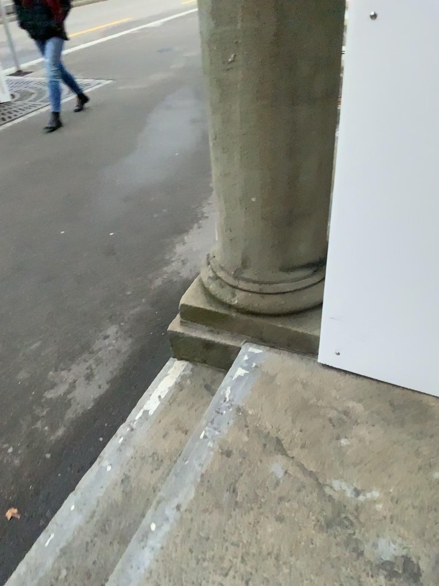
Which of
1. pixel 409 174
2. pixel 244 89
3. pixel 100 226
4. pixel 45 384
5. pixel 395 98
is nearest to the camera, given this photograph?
pixel 395 98

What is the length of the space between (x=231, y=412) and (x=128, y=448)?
40cm

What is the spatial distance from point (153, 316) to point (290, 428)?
1.06 m

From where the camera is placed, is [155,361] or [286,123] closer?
[286,123]

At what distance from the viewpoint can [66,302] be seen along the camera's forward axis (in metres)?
2.52

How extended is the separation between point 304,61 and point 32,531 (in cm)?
159

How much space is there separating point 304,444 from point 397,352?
41 centimetres

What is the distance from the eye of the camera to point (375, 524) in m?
1.24

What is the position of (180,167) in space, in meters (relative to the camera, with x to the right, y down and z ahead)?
(-0.31, -0.97, 3.93)

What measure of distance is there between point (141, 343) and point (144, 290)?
0.43 metres

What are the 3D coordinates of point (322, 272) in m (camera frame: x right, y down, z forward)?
(0.37, -0.05, 1.70)

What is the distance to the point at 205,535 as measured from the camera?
1.26 m

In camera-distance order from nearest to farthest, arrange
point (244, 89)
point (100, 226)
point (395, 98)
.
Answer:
1. point (395, 98)
2. point (244, 89)
3. point (100, 226)

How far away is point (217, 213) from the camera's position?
1.68 m

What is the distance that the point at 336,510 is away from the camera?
1.27m

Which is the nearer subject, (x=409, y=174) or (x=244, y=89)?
(x=409, y=174)

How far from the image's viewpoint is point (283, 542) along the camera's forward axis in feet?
4.01

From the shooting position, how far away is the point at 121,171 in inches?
155

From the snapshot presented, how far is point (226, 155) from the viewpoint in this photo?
59.3 inches

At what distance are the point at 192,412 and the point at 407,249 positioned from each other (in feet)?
3.12

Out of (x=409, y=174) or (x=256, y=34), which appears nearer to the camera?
(x=409, y=174)

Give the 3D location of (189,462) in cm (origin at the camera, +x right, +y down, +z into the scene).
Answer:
(-8, 52, 143)

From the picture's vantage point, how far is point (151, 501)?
148cm
